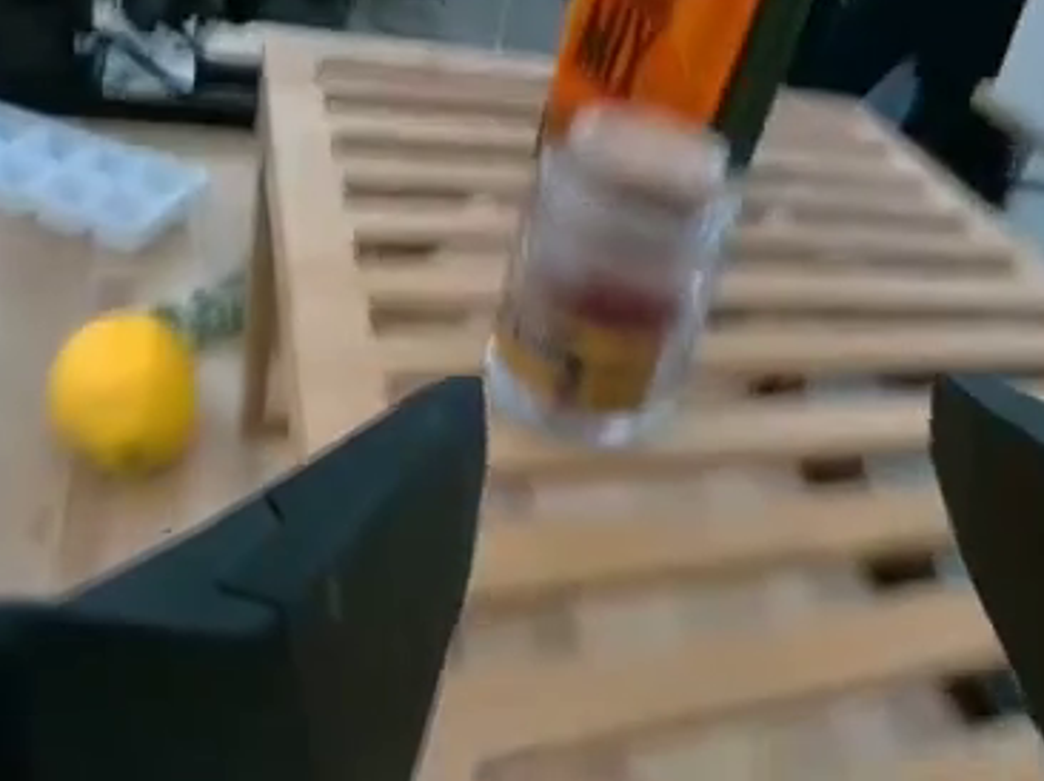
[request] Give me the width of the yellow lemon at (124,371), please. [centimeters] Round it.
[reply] 5 centimeters
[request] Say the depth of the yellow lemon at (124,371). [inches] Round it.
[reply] 13 inches
